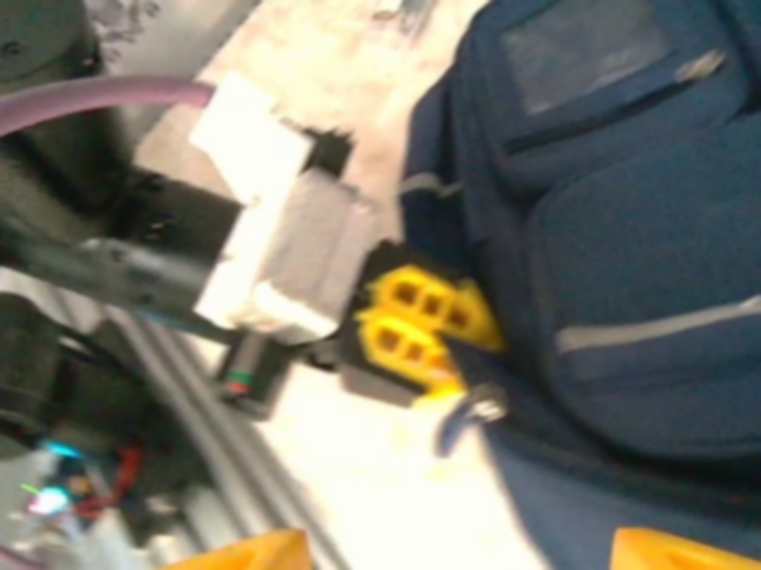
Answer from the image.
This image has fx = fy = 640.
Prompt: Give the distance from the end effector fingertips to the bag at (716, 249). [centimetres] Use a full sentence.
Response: The bag at (716, 249) is located 17.3cm from the end effector's fingertips.

